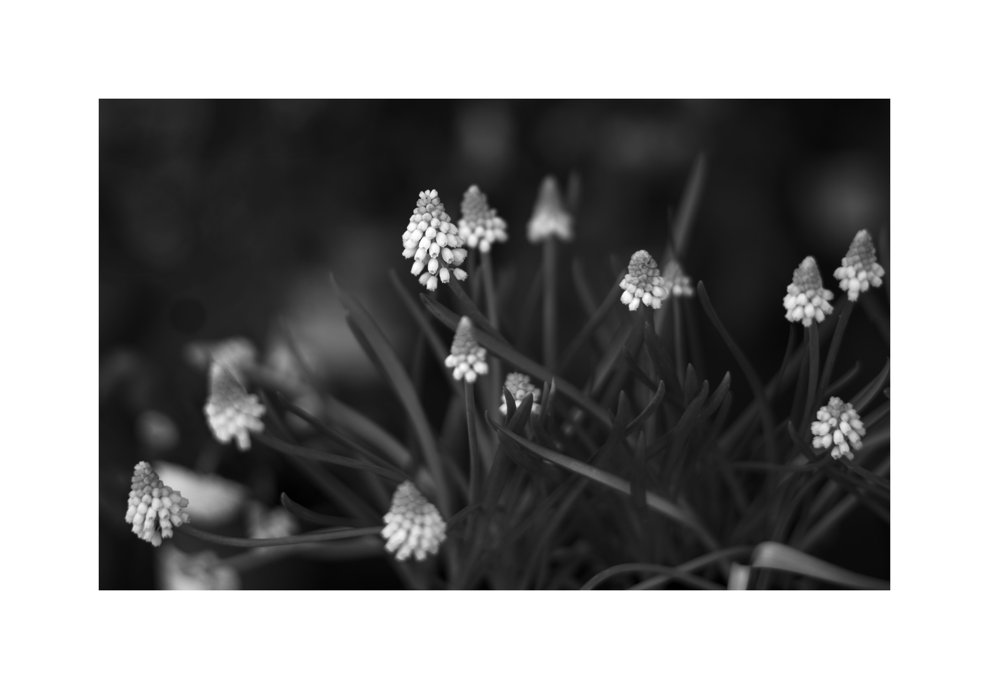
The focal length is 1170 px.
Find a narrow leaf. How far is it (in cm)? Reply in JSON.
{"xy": [400, 388], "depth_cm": 51.8}
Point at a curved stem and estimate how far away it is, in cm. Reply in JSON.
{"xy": [279, 540], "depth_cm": 46.2}
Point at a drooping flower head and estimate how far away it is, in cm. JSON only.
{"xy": [433, 242], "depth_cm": 43.3}
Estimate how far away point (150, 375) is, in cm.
69.5
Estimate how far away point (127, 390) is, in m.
0.689
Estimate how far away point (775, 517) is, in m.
0.512
